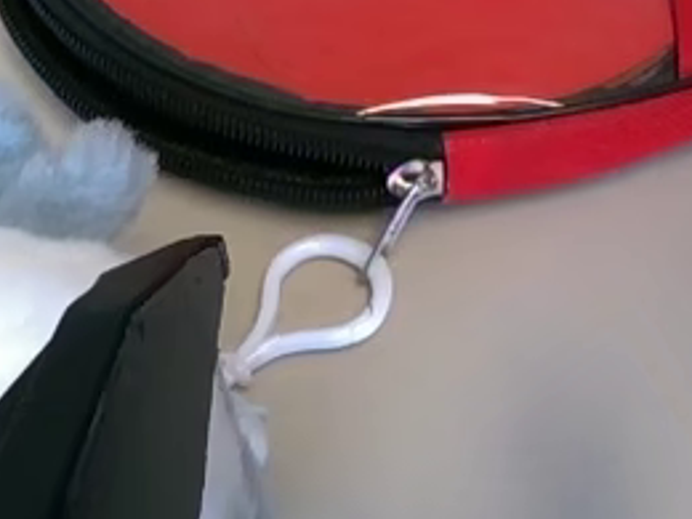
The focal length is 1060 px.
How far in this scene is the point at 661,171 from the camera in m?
0.222

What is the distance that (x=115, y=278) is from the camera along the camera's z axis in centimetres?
11.2

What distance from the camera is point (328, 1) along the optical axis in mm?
235

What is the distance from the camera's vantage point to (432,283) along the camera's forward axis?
0.209m

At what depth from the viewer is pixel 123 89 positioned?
22.3cm

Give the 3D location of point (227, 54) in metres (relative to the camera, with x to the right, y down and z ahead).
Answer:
(-0.025, -0.044, 0.226)

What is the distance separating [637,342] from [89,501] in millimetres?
142

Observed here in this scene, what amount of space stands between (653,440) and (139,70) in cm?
12.6

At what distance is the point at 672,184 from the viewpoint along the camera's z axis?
0.220 m

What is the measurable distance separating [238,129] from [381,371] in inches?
2.27

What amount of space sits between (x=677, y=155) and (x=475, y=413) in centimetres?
7.6

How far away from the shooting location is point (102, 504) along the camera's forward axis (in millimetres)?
87

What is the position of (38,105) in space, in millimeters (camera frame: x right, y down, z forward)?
(-65, -33, 229)

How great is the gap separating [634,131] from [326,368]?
0.082 m

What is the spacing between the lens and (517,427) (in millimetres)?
195

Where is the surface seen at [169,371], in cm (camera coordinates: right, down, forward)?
(-1.7, 1.1, 10.7)

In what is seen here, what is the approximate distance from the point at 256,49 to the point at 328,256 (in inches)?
1.97

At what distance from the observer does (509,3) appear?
23.5cm
